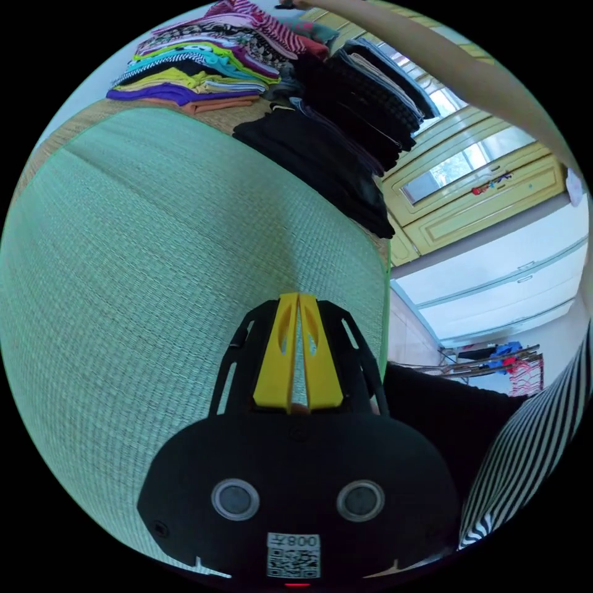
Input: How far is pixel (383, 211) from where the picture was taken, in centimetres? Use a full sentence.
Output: Seen from the camera, pixel (383, 211) lies at a depth of 38 centimetres.
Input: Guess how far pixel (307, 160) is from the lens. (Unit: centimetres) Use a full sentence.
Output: Seen from the camera, pixel (307, 160) lies at a depth of 27 centimetres.
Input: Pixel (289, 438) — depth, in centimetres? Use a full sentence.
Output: Pixel (289, 438) is at a depth of 5 centimetres.
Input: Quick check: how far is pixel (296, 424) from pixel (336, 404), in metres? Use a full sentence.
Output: The direct distance between pixel (296, 424) and pixel (336, 404) works out to 0.02 metres.
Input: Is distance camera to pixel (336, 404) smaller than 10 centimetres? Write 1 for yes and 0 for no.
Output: 1
